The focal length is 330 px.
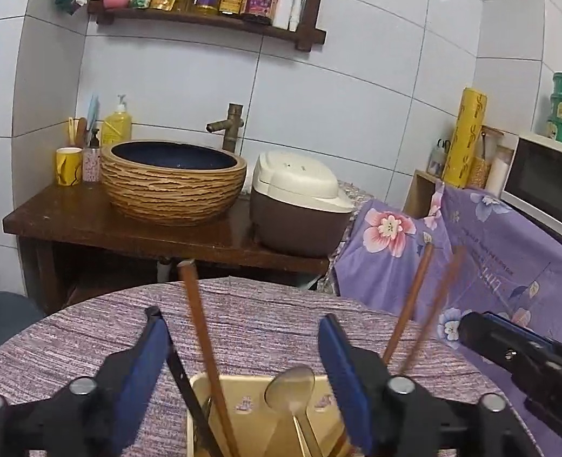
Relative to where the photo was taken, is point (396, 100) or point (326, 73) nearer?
point (326, 73)

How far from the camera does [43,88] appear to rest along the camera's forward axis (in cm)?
66.6

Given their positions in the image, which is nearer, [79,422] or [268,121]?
[79,422]

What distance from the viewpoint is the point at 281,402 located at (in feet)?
0.620

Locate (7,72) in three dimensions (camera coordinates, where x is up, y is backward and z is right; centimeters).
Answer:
(37.2, -50.4, -61.1)

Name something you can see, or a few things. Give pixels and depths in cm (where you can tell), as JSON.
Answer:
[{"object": "woven basin", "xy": [173, 181], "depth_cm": 66.8}, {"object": "wood-framed mirror shelf", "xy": [197, 21]}, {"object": "dark wooden washstand", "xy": [133, 230], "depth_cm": 68.9}]

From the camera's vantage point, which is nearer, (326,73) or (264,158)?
(264,158)

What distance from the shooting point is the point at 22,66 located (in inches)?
20.94

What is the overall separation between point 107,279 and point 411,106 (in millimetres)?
1237

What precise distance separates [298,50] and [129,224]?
2.560ft

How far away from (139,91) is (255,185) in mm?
584

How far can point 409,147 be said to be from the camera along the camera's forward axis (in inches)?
48.11

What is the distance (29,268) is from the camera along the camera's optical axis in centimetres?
72.4

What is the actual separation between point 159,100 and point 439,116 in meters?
1.065

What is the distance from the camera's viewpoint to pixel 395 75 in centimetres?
109.8

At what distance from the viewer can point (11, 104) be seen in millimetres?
537

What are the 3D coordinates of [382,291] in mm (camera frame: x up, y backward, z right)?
(-149, -764, 247)

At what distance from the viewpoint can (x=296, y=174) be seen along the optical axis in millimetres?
675
